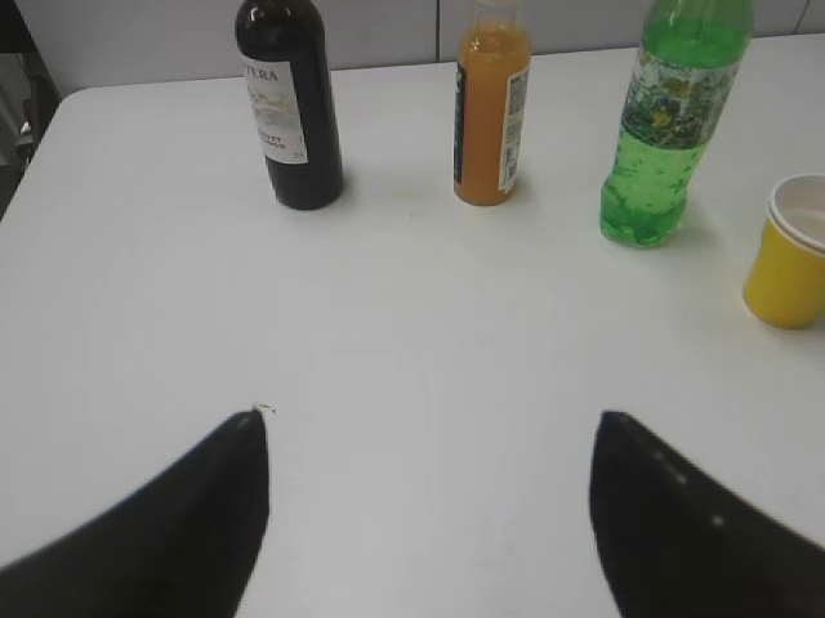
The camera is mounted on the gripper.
Q1. How much farther forward along the gripper's pointing direction is the paper cup at (790, 252) than the fingertips?
A. 14 centimetres
B. 8 centimetres
C. 47 centimetres
D. 26 centimetres
A1. D

Q2. Is the paper cup at (790, 252) on the left or right of the gripper as seen in the photo?
A. right
B. left
A2. A

